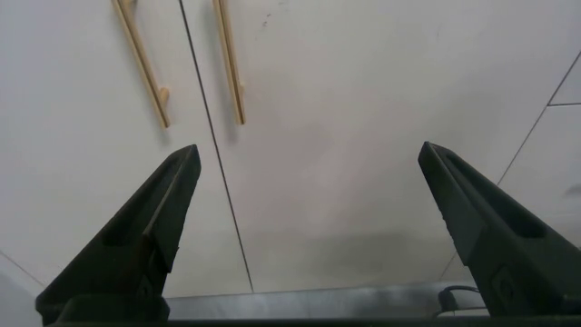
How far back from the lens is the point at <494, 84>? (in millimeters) 317
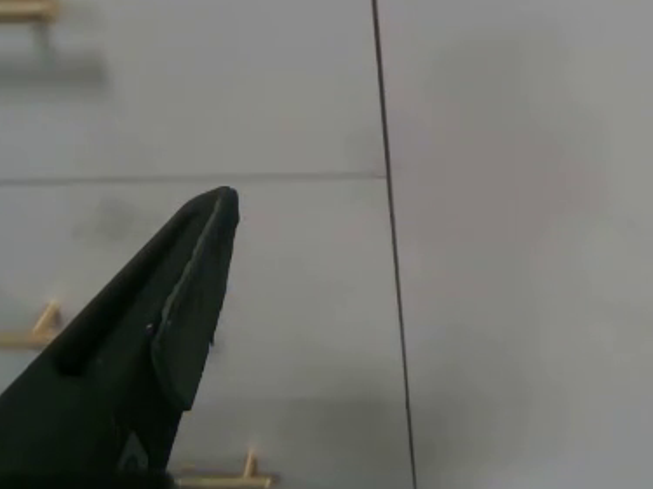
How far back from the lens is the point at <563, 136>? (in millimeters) 252
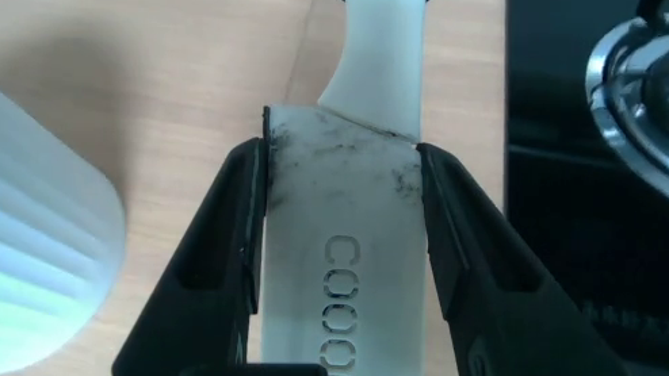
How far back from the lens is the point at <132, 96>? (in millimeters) 381
